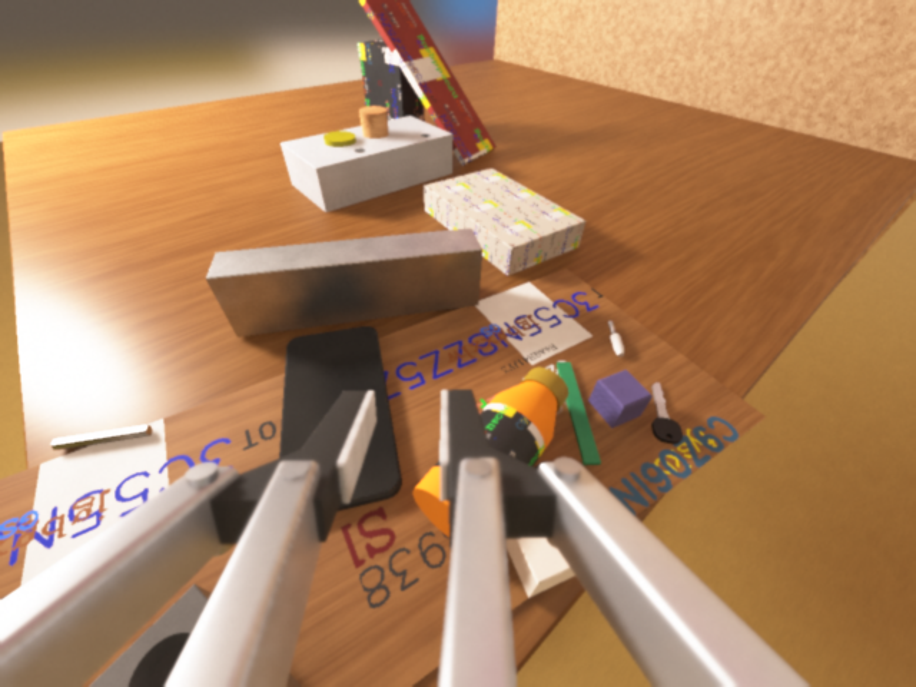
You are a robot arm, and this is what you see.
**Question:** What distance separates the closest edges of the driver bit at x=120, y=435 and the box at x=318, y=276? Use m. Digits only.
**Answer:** 0.09

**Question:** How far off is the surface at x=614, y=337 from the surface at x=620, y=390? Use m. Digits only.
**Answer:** 0.07

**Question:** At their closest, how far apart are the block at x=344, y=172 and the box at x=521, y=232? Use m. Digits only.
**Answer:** 0.07

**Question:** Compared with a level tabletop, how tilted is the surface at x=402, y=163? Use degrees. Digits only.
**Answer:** 90

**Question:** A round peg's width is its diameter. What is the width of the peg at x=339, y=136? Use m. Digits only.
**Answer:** 0.04

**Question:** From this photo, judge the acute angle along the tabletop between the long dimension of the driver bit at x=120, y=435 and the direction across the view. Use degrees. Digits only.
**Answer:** 12

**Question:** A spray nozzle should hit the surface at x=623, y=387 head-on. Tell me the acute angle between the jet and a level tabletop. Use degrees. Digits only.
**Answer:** 90

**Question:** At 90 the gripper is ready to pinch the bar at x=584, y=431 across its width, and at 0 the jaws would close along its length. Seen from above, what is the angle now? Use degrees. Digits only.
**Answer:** 90

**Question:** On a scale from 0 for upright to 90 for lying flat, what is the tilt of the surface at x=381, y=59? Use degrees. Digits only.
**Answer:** 0

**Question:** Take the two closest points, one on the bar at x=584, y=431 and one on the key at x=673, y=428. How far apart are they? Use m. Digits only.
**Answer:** 0.04

